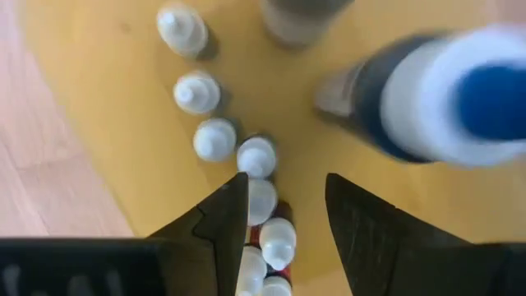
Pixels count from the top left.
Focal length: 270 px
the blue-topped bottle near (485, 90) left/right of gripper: right
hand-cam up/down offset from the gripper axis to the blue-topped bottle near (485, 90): up 49 mm
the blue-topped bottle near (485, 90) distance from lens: 47 mm
